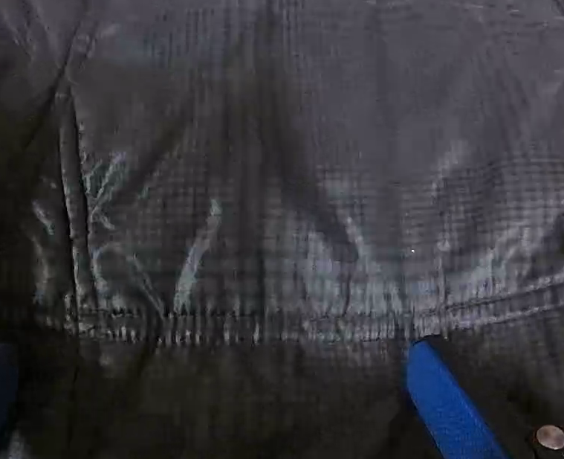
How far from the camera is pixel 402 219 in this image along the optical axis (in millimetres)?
115

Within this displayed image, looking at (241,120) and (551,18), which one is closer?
(241,120)

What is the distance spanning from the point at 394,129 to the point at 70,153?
9.3cm

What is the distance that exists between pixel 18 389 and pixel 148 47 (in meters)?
0.11

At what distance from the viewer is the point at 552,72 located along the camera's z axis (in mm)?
132

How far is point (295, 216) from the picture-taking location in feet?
0.38

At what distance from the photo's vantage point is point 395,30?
13.9cm

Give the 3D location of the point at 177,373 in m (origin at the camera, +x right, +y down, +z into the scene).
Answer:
(-0.024, 0.034, 0.103)

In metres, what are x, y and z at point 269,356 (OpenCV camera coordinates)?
(-0.002, 0.030, 0.106)

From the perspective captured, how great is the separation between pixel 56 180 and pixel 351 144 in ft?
0.27

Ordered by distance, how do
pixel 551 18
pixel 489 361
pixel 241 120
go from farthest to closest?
1. pixel 551 18
2. pixel 241 120
3. pixel 489 361

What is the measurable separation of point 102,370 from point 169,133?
0.07m

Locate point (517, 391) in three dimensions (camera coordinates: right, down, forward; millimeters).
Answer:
(61, 41, 100)

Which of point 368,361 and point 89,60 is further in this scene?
point 89,60

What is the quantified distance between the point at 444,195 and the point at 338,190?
2.9 cm

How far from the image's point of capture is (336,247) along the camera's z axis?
112 millimetres

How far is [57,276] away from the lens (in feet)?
0.35

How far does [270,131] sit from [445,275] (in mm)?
61

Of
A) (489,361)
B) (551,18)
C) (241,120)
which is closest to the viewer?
(489,361)

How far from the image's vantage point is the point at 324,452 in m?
0.10

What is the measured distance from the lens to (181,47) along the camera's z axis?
0.443ft

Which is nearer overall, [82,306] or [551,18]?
[82,306]

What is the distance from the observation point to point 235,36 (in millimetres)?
137
